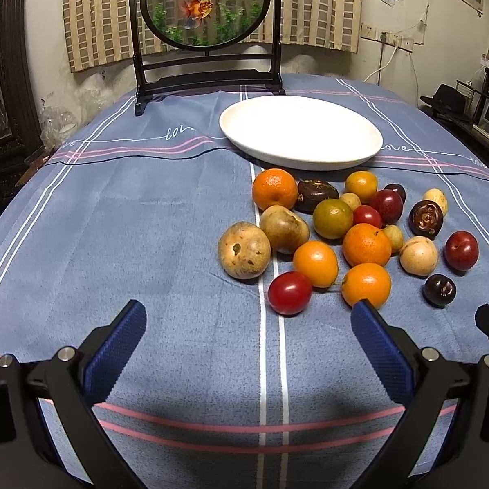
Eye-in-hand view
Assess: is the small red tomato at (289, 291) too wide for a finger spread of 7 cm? No
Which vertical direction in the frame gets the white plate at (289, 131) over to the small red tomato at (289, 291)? Down
